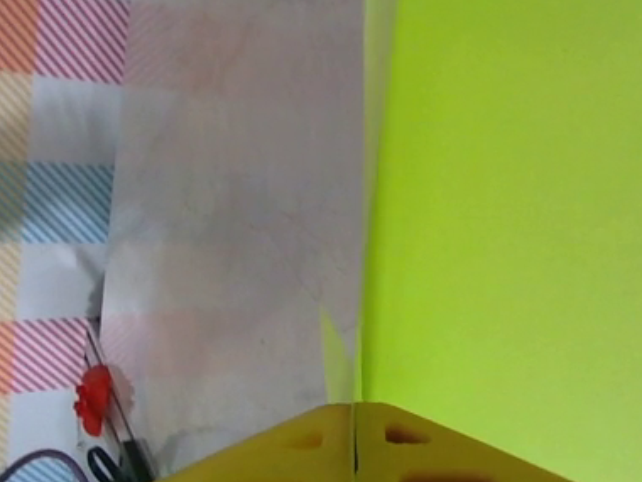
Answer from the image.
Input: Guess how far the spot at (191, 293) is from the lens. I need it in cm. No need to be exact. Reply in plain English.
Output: Relative to the camera, the spot at (191, 293) sits at a depth of 45 centimetres.
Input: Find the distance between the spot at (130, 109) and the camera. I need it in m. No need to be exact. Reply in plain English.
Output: Looking through the camera, the spot at (130, 109) is about 0.60 metres away.
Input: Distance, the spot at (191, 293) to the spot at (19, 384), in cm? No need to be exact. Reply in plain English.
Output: The 3D distance between the spot at (191, 293) and the spot at (19, 384) comes to 41 centimetres.
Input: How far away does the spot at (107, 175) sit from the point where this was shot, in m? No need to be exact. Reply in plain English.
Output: The spot at (107, 175) sits 0.72 metres from the camera.
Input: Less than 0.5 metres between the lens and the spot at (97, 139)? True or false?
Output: false
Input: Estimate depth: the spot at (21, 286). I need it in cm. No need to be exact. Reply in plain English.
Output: In camera coordinates, the spot at (21, 286) has a depth of 72 centimetres.
